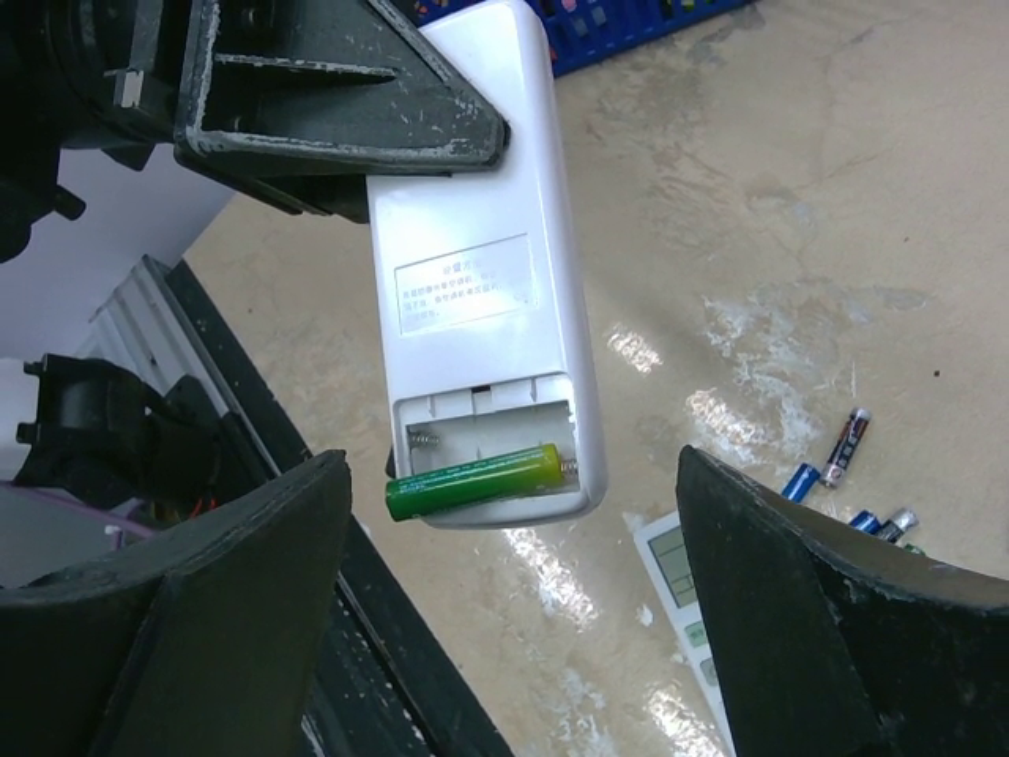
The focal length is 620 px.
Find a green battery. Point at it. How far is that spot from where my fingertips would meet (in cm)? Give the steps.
Where the fingertips would meet: pixel (511, 462), depth ≈ 14.9 cm
Green battery: pixel (473, 481), depth ≈ 14.7 cm
Forward = object depth - fingertip depth = 14.7 - 14.9 = -0.2 cm
Right of the fingertips ≈ -0.9 cm
Down from the fingertips ≈ 0.4 cm
Straight-line distance = sqrt(forward^2 + right^2 + down^2) = sqrt((-0.2)^2 + (-0.9)^2 + 0.4^2) = 1.0 cm
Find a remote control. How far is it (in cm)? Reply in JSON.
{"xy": [473, 268], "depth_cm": 15.2}
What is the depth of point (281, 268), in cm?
56.8
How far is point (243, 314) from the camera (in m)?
0.569
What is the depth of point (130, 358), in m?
0.623
